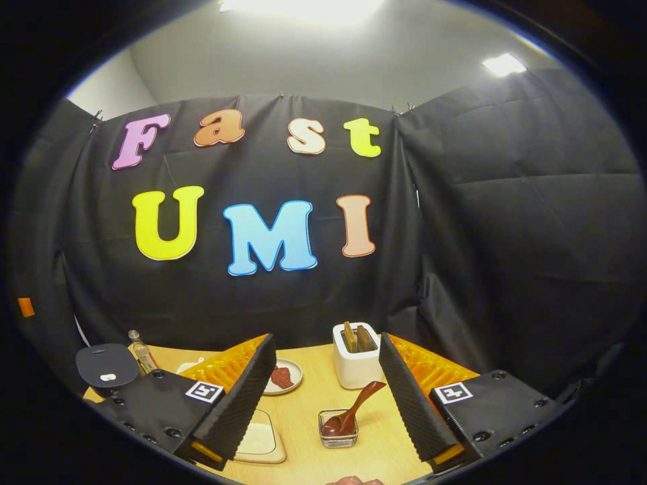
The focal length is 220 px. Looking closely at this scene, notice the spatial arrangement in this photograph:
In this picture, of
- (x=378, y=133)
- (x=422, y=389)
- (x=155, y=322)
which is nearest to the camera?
(x=422, y=389)

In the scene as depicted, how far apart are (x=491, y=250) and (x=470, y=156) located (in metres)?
0.445

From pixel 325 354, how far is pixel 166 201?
956 mm

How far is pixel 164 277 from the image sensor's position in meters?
0.698

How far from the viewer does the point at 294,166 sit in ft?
3.008

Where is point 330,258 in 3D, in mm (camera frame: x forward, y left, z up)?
(967, -32, -81)

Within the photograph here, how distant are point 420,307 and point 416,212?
1.858ft

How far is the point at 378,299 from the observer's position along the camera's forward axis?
1.046m

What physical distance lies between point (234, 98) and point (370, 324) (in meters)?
1.534

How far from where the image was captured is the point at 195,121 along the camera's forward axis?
733 millimetres

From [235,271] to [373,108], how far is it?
1.327 m

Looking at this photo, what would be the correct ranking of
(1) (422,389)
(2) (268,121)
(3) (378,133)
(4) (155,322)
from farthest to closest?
1. (3) (378,133)
2. (2) (268,121)
3. (4) (155,322)
4. (1) (422,389)

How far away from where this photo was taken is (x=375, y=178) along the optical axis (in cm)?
106.9

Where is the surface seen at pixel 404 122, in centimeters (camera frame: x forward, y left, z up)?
(105.2, -48.8, 83.3)

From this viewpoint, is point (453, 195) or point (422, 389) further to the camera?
point (453, 195)

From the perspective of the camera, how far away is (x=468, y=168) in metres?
0.702

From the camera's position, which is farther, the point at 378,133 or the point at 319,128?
the point at 378,133

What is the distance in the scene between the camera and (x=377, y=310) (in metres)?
1.048

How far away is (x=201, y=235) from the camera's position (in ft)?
2.517

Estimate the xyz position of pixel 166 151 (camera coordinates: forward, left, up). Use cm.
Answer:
(69.1, 71.4, 47.1)

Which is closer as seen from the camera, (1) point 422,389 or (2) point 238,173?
(1) point 422,389

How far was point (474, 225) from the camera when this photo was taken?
2.369 feet

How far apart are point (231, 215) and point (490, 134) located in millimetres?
1122
